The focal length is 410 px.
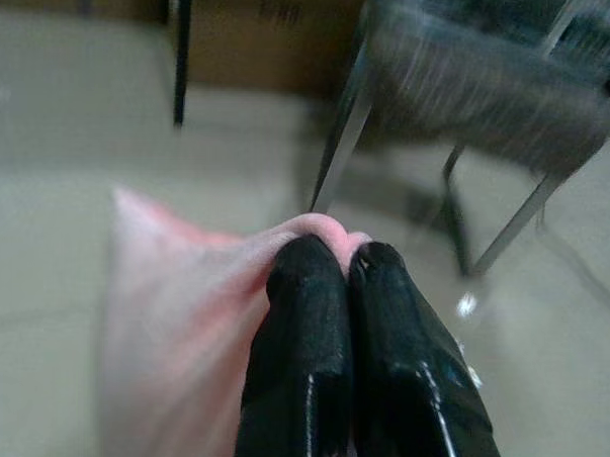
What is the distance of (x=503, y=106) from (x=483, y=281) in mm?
406

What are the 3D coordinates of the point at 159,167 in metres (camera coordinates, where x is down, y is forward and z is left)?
(-0.128, 0.857, 0.305)

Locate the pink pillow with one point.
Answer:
[171,307]

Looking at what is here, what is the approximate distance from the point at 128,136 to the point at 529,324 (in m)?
0.927

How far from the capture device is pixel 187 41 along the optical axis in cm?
85.0

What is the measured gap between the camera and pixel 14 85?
3.001 ft

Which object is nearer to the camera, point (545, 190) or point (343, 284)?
point (343, 284)

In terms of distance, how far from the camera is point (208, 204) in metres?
0.820

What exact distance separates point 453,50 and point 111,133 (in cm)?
70.3

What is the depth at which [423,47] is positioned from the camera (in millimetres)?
576

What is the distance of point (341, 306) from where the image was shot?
72mm

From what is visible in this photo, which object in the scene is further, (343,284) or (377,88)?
(377,88)

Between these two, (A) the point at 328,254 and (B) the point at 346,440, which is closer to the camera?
(B) the point at 346,440

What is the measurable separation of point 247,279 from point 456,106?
0.582 meters

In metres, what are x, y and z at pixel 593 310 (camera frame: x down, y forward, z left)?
(0.180, 0.890, -0.627)

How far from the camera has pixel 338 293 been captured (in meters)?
0.074

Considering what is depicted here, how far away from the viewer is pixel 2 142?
813mm

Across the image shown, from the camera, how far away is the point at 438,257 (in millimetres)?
880
